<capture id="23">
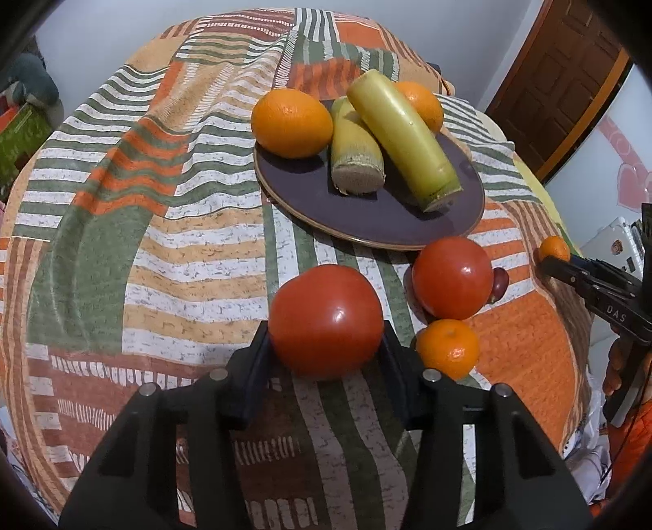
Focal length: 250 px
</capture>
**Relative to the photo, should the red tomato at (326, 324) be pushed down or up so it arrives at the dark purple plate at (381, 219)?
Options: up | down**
up

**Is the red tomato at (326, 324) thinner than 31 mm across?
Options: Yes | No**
No

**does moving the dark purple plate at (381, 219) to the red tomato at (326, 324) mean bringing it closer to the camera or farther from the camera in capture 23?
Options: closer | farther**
closer

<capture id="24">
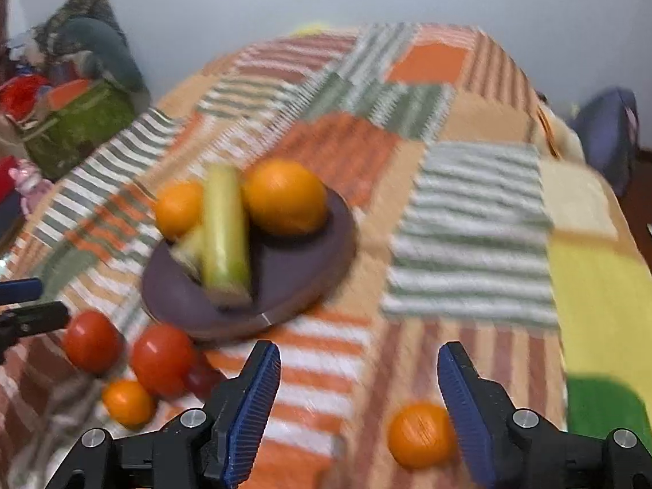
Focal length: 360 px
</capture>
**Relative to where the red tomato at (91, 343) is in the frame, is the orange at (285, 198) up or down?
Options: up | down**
up

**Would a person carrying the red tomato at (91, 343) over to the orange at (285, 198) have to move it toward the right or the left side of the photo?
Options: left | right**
right

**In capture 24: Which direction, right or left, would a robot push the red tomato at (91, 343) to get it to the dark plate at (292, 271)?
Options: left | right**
right

